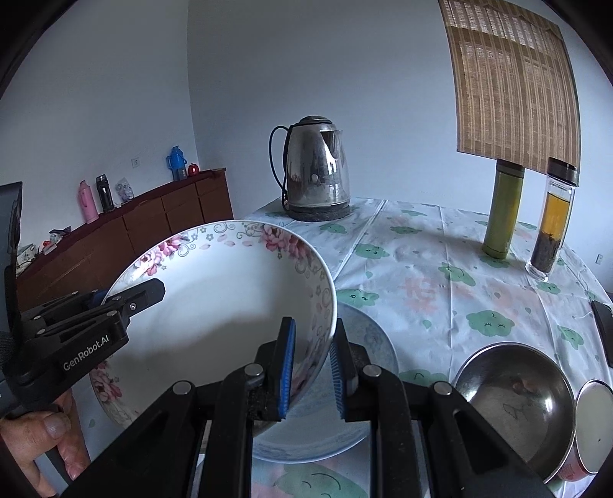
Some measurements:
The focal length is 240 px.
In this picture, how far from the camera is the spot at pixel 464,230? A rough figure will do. ~0.46m.
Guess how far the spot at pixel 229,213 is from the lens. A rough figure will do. ~2.44m.
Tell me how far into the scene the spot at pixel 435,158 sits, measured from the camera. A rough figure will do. ~1.37m.
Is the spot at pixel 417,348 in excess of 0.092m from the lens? Yes.
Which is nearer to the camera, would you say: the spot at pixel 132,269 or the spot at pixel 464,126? The spot at pixel 132,269.
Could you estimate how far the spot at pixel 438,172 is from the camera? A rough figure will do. ~1.41m.
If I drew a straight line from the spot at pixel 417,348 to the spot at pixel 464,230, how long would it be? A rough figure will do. ~0.38m.
